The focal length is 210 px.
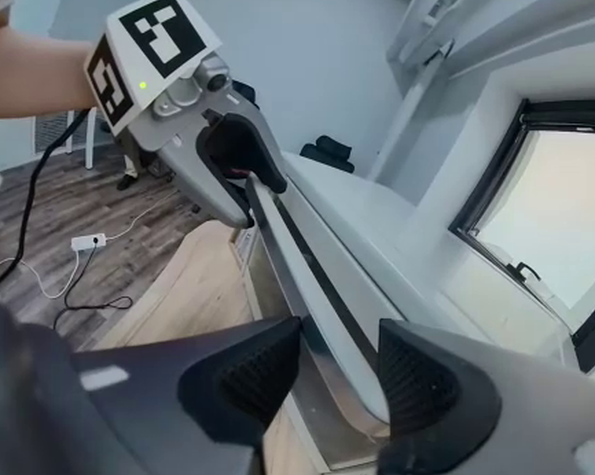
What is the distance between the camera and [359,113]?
1702 mm

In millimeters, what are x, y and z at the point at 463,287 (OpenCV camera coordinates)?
(122, 41, 123)

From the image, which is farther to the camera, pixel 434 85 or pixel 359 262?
pixel 434 85

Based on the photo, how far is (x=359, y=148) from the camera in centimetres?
184.4

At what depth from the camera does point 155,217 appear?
60.17 inches

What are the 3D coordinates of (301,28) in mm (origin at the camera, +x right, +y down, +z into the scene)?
(-65, -1999, 1442)

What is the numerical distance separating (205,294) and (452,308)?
1.247ft

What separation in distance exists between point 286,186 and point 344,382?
6.99 inches

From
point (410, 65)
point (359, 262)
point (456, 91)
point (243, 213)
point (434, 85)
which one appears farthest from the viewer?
point (410, 65)

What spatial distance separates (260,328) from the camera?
0.280 ft

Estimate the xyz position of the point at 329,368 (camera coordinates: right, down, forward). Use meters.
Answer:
(0.014, 0.068, 0.098)

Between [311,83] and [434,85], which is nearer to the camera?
[434,85]

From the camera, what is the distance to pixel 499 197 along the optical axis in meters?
0.762

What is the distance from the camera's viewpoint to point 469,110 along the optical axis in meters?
0.755

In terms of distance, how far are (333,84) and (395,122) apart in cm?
74.0

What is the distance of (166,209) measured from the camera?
1.659 metres

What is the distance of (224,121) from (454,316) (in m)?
0.234

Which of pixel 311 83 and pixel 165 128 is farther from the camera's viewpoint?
pixel 311 83

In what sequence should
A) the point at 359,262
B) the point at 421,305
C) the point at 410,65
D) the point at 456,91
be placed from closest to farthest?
1. the point at 421,305
2. the point at 359,262
3. the point at 456,91
4. the point at 410,65

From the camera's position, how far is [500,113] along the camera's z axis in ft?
2.126

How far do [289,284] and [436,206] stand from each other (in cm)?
116.6

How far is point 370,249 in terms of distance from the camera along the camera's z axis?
0.132 m

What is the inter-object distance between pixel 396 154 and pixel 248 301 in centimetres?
164.5
